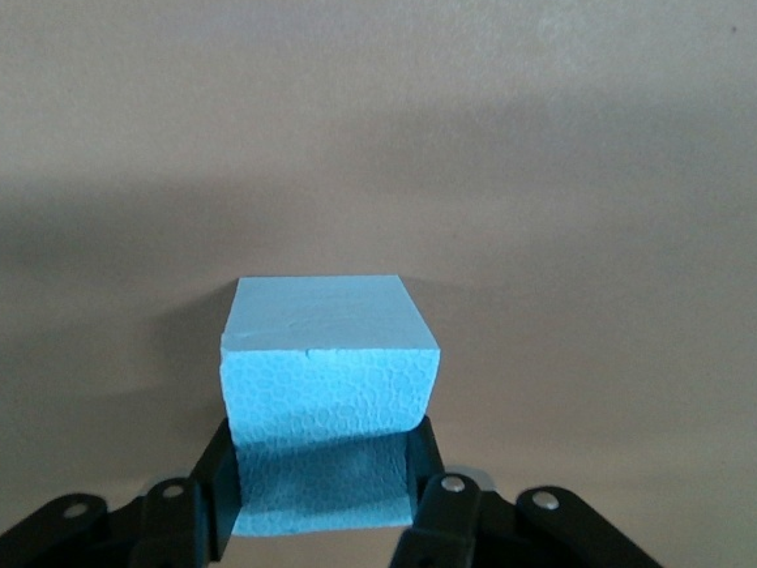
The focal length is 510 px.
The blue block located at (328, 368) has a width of 5 cm.
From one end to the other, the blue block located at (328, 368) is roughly 8 cm.
